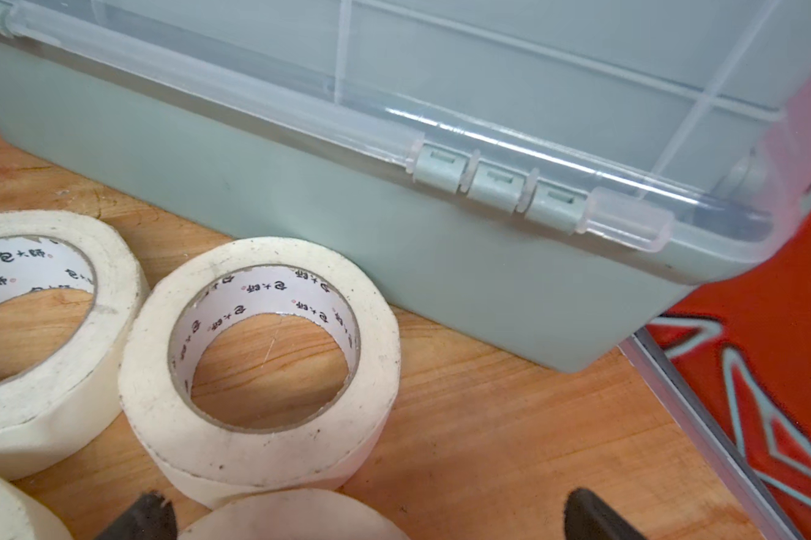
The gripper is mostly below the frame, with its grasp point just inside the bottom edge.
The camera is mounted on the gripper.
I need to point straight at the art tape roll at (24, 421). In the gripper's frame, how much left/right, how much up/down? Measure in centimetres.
It's 12.3 cm to the left and 2.1 cm down.
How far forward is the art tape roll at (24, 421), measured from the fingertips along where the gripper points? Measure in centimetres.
That'd be 4.7 cm.
